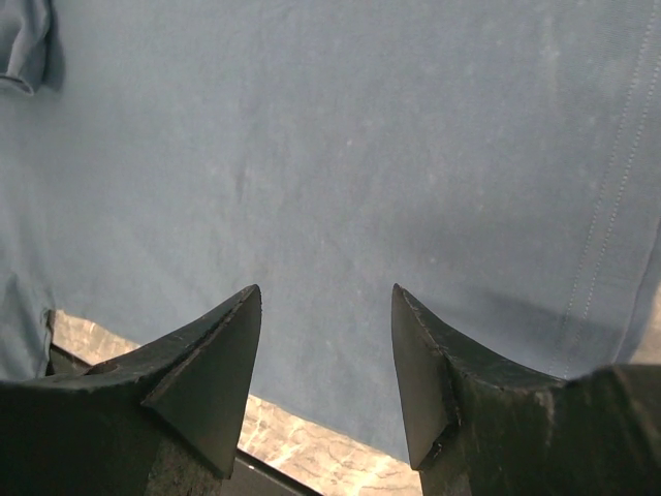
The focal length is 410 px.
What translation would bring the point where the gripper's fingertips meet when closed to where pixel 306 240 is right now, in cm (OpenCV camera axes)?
(-1.2, -2.2, 7.3)

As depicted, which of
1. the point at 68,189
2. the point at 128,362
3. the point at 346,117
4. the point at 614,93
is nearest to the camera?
the point at 128,362

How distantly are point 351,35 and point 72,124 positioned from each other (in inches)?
8.59

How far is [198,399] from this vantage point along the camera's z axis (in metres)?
0.085

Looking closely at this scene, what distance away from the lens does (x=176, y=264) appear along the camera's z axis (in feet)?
0.879

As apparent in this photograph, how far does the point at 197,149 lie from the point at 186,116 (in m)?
0.021

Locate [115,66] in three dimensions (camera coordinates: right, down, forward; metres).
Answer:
(-0.144, -0.115, 0.258)

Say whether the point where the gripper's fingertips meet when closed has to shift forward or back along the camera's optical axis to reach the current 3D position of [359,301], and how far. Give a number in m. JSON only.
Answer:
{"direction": "forward", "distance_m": 0.066}

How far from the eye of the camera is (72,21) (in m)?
0.266

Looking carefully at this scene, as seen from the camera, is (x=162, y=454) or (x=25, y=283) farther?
(x=25, y=283)

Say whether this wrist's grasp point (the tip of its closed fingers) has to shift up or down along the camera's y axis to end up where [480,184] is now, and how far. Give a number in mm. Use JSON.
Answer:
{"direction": "up", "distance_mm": 46}

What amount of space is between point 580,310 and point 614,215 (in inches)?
1.65

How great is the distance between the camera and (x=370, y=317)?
0.215 m

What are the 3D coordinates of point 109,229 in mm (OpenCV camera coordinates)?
(-165, -11, 290)

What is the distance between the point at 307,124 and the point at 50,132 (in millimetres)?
219

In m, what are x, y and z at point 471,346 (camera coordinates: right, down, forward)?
(0.030, 0.022, 0.090)

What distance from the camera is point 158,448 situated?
67 mm

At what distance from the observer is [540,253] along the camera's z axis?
17.4 cm

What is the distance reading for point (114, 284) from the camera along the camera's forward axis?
30.0 cm

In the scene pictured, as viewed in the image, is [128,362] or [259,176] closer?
[128,362]

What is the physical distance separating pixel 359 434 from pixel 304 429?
38 millimetres

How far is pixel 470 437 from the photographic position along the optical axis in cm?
6.0

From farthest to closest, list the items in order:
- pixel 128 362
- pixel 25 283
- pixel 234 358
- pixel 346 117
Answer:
pixel 25 283 → pixel 346 117 → pixel 234 358 → pixel 128 362

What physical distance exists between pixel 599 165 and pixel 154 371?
17.1 cm

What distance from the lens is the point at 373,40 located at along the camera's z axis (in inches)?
7.35

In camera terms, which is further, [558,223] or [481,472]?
[558,223]

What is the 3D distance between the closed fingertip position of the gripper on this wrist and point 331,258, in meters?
0.070
